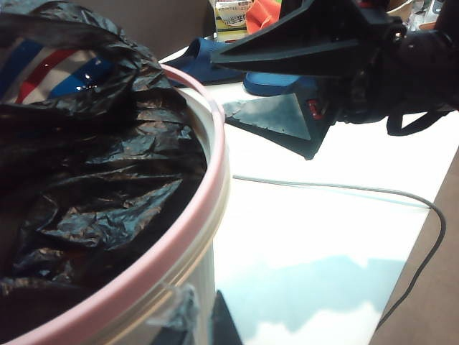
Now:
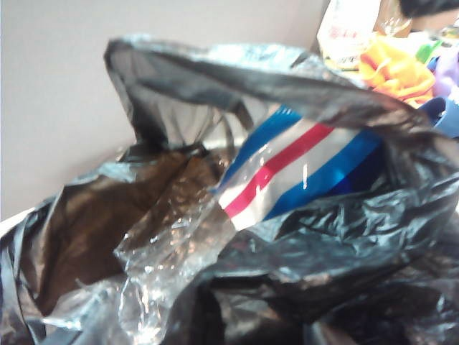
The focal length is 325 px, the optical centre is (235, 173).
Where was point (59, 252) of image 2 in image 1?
out of view
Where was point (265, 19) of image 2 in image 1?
out of view
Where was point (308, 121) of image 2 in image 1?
[50, 47]
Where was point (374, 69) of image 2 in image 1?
[259, 25]
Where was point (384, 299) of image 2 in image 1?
[80, 145]
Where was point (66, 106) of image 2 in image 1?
out of view
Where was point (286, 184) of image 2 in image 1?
[44, 92]
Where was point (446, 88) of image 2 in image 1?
hidden
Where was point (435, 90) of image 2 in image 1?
hidden
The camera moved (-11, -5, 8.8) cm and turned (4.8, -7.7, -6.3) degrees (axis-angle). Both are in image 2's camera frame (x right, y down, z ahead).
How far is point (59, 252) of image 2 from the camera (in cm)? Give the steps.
Match in image 1: out of view, so can't triangulate
Depth by eye ~ 16.4 cm
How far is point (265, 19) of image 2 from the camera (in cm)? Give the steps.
Match in image 1: out of view, so can't triangulate
Depth by eye ~ 69.0 cm
